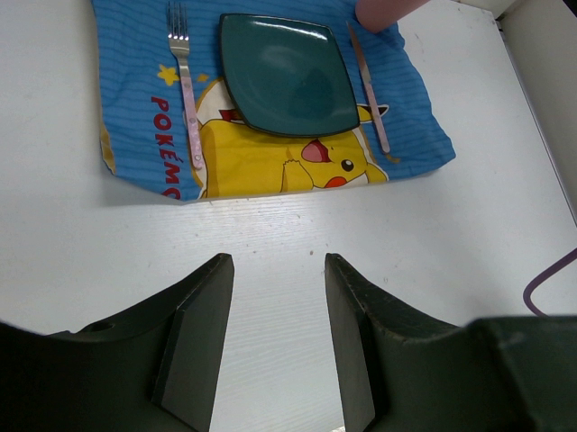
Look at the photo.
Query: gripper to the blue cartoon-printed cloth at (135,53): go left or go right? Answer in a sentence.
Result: To center on the blue cartoon-printed cloth at (135,53), the arm must translate left.
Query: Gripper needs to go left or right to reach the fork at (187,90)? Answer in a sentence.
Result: The fork at (187,90) is positioned to the gripper's left.
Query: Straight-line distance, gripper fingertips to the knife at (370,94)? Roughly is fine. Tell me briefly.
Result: Distance from the fingertips to the knife at (370,94): 45cm.
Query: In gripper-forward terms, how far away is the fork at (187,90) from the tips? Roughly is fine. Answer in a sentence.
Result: The fork at (187,90) lies ahead of the gripper tips, along the gripper axis, by 29cm.
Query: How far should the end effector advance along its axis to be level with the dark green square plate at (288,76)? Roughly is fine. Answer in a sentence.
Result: In the gripper's forward direction, the gap from the tips to the dark green square plate at (288,76) measures 36cm.
